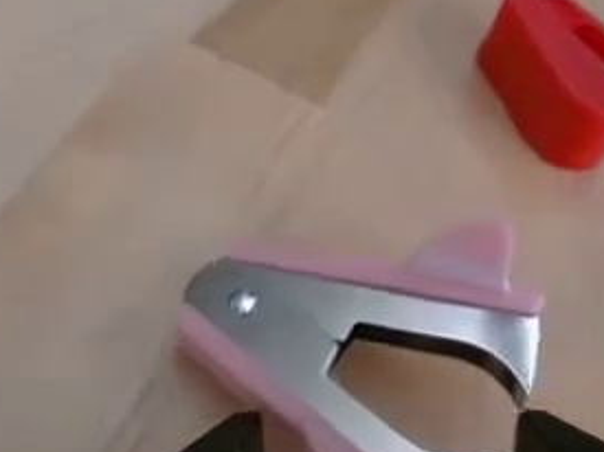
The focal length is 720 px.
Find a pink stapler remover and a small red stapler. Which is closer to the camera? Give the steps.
Pink stapler remover: at (293, 325), depth ≈ 11.0 cm
Small red stapler: at (572, 53), depth ≈ 14.1 cm
Comparison: 11.0 < 14.1
Closer: pink stapler remover
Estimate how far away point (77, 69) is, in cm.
13.9
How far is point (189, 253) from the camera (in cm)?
12.6
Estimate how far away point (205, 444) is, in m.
0.092
